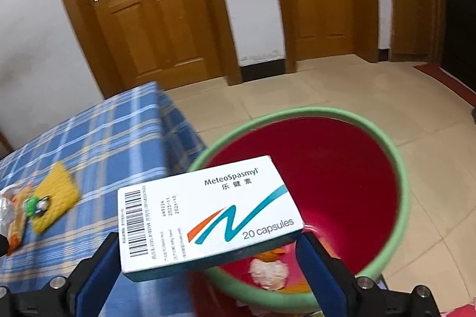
How broad is the white medicine box? [centimetres] Digits only.
5.0
The white medicine box is how far from the camera? [centimetres] Digits only.
10.8
